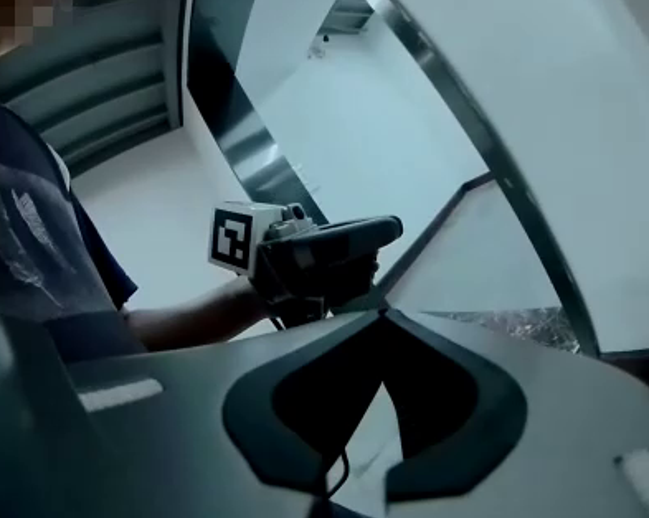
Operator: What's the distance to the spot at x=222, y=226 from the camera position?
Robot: 25.0 centimeters
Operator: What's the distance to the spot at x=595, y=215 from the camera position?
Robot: 33.6 centimeters
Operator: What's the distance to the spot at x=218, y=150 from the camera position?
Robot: 187.9 centimeters
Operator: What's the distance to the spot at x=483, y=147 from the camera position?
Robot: 44.1 centimeters
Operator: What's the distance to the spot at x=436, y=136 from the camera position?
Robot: 331.9 centimeters
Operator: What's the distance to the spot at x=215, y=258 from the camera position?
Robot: 26.0 centimeters
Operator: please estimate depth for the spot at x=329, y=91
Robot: 275.5 centimeters
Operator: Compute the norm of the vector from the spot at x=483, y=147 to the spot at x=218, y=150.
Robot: 197.9 centimeters
